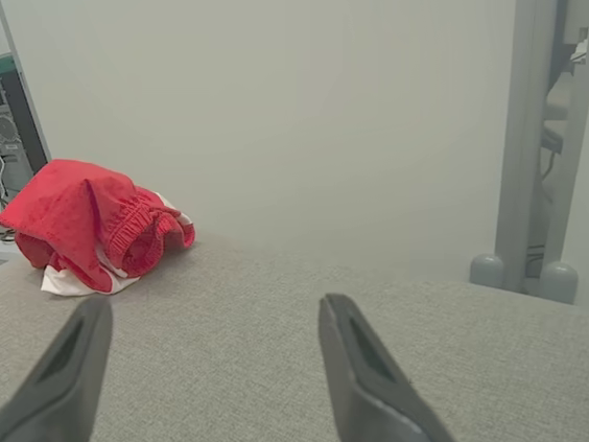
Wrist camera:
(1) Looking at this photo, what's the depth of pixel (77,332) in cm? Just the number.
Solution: 8.8
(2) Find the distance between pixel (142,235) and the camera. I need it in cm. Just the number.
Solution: 43.8
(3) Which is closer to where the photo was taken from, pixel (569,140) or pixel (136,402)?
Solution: pixel (136,402)
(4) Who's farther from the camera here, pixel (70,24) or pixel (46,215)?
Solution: pixel (70,24)
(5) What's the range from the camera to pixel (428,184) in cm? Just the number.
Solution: 69.5
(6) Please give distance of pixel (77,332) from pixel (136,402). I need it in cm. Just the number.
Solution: 24.5
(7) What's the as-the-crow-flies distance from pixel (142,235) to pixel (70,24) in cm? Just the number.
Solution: 68.5
